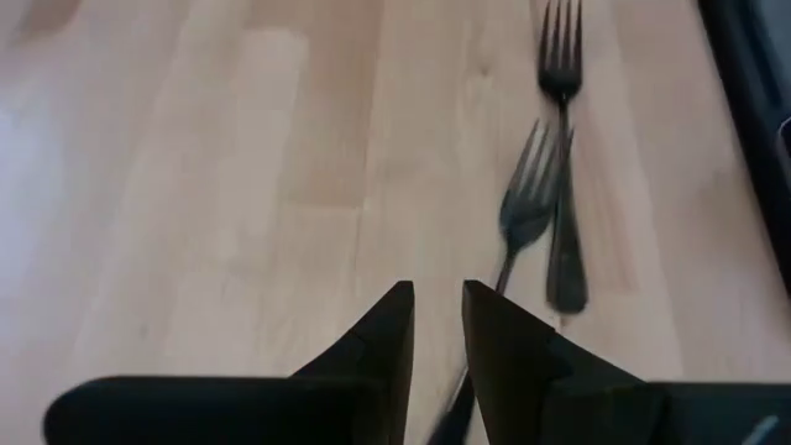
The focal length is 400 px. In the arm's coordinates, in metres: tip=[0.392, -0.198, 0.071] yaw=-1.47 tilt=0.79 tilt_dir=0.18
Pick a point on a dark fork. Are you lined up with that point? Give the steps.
Dark fork: pixel (559, 51)
Where the gripper would land, going straight down: (437, 341)
Error right in the picture ≈ 0.077 m
Error up in the picture ≈ 0.160 m
Picture right, in the arm's axes = (cos(yaw), sin(yaw)) = (cos(-1.47), sin(-1.47)) = (0.101, -0.995)
Picture up, in the arm's axes = (-sin(yaw), cos(yaw)) = (0.995, 0.101)
Move = error right × picture right + error up × picture up = 0.077 × (0.101, -0.995) + 0.160 × (0.995, 0.101) = (0.167, -0.060) m
New position = tip + move = (0.392, -0.198) + (0.167, -0.060) = (0.559, -0.258) m
Distance to move = √(0.167² + (-0.060)²) = 0.177 m
Lined up (within 0.02 m)? 0.177 ≥ 0.02, so no
